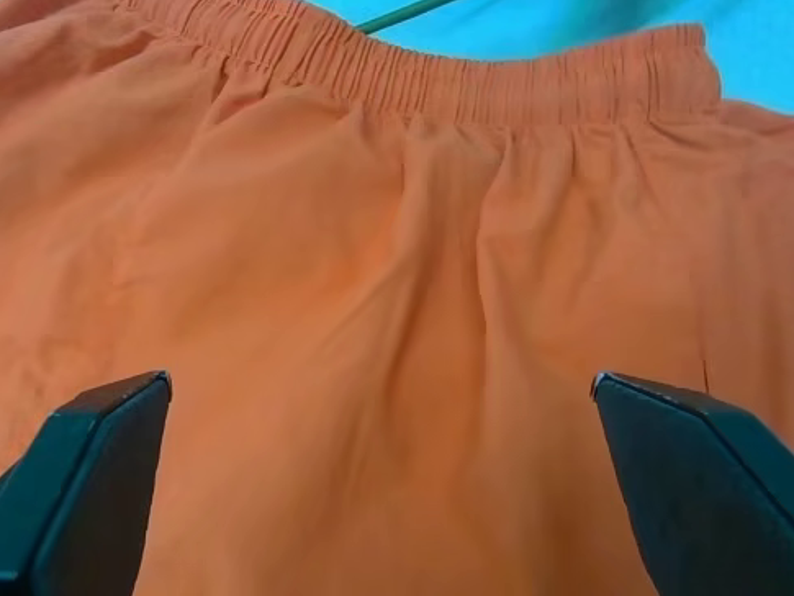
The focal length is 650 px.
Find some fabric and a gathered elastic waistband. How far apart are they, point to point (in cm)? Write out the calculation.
Fabric: pixel (382, 254), depth ≈ 19.5 cm
Gathered elastic waistband: pixel (655, 74), depth ≈ 20.0 cm
Offset in the image plane ≈ 10.4 cm
Depth offset = 20.0 - 19.5 = 0.5 cm
Total distance = √(offset in the image plane² + depth offset²) = √(10.4² + 0.5²) = 10.4 cm
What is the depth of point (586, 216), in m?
0.192
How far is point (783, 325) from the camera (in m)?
0.163
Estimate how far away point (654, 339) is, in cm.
17.1
